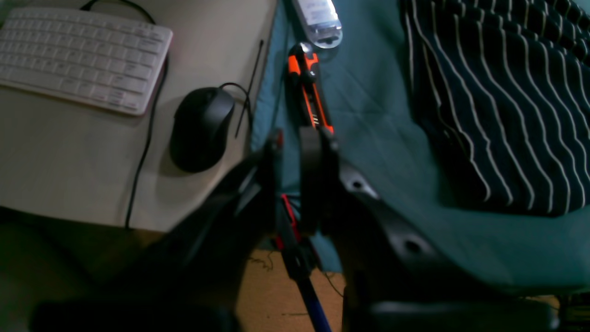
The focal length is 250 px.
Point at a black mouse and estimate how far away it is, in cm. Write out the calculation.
Pixel: (200, 127)
Edges: (191, 172), (210, 87)
Apparent span = sqrt((210 - 191)**2 + (172 - 87)**2) = 87 px
Real span ~ 10.4 cm
Depth = focal length * real span / apparent span = 250 * 10.4 / 87 = 29.9 cm
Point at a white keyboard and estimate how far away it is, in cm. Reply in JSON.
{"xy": [79, 55], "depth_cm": 31.7}
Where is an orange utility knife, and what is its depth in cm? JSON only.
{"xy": [308, 87], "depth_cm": 31.3}
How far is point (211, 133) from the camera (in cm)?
28.0
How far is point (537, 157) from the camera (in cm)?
30.2
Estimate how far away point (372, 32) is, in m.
0.36
